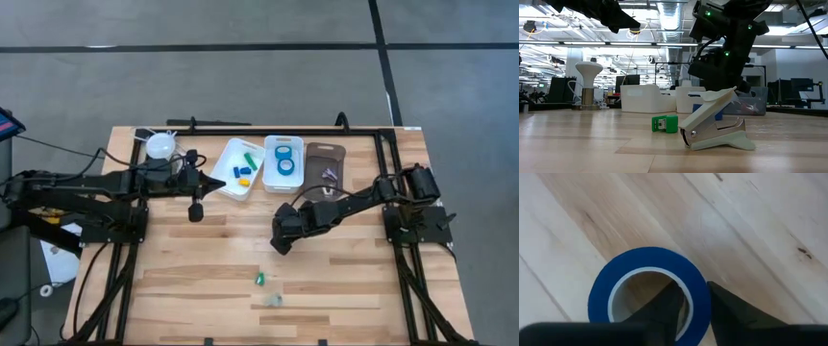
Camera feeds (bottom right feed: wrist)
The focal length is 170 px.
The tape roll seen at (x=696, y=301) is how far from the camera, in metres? I'd say 0.087 metres.
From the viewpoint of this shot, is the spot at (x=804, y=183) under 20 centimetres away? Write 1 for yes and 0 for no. 1
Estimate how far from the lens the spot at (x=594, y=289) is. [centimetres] Around 8.9 centimetres.
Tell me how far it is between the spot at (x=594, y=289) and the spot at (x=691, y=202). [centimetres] The distance is about 7.6 centimetres.
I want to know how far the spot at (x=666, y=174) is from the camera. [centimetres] 11.2 centimetres.
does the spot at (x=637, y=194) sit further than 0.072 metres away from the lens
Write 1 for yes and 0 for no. 1
